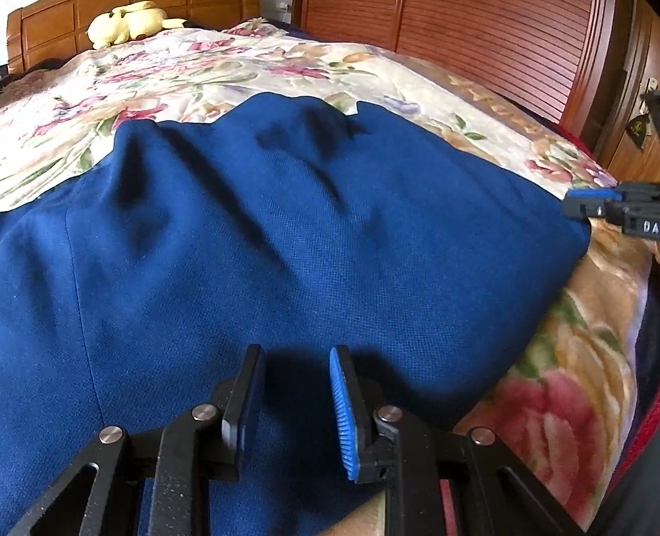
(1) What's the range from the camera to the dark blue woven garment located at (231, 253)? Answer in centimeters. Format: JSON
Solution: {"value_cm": 15.5}
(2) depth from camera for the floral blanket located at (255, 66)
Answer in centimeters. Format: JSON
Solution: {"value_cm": 57.4}
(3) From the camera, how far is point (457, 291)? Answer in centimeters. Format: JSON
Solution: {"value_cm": 14.9}
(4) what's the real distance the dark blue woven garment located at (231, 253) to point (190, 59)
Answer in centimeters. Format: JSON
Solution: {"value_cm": 90.0}
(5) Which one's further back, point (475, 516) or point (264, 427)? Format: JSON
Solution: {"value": "point (264, 427)"}
